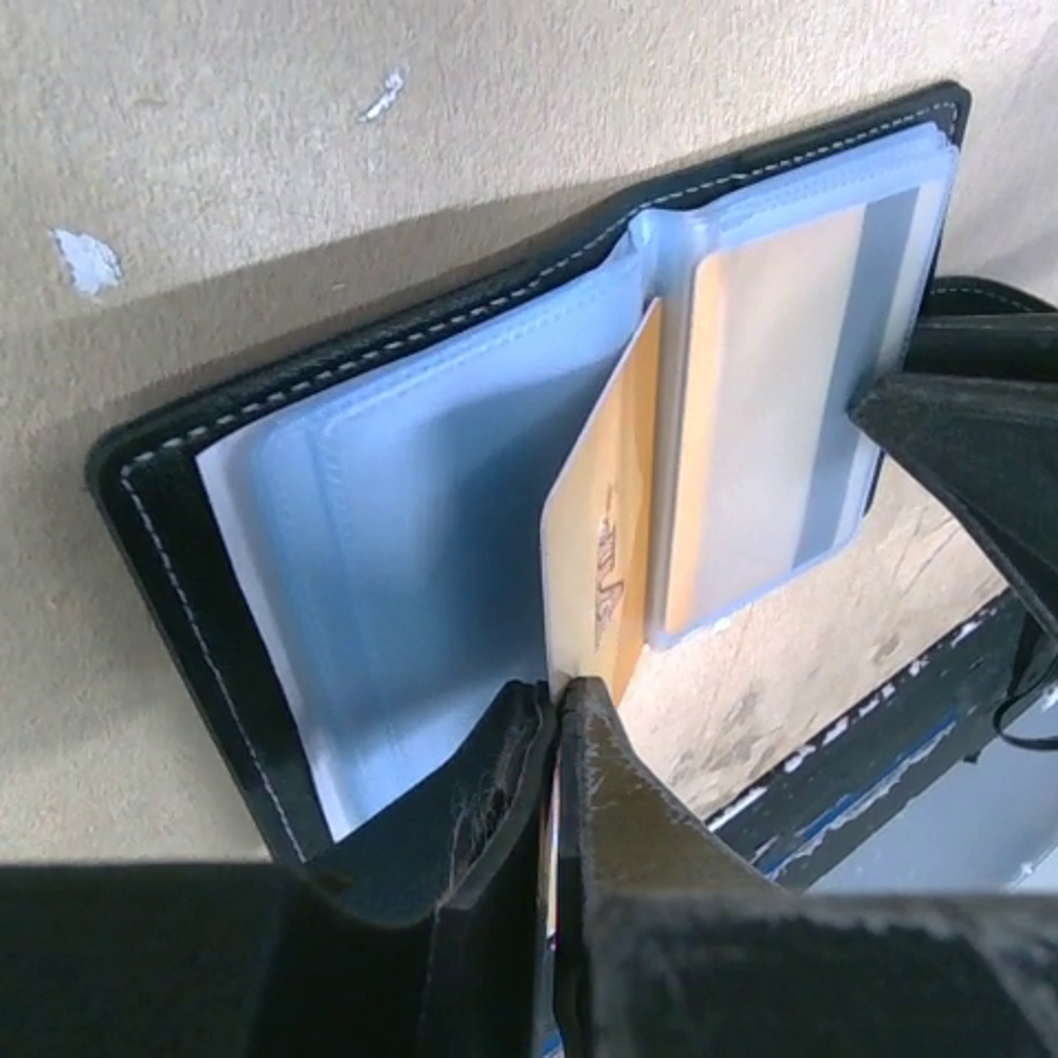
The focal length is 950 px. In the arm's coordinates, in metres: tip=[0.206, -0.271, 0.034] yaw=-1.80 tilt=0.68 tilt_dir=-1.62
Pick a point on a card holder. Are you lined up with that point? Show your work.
Card holder: at (325, 494)
Where the gripper would land if lowered straight down: (519, 655)
Offset right in the image ~ -0.025 m
Offset up in the image ~ 0.045 m
Image right, in the arm's axes = (cos(yaw), sin(yaw)) = (cos(-1.80), sin(-1.80)) = (-0.227, -0.974)
Image up, in the arm's axes = (-sin(yaw), cos(yaw)) = (0.974, -0.227)
Move = offset right * image right + offset up * image up = -0.025 * (-0.227, -0.974) + 0.045 * (0.974, -0.227) = (0.050, 0.014) m
New position = tip + move = (0.206, -0.271) + (0.050, 0.014) = (0.256, -0.257) m
Distance to move = sqrt(0.050**2 + 0.014**2) = 0.052 m
Lined up (within 0.02 m)? 0.052 >= 0.02, so no
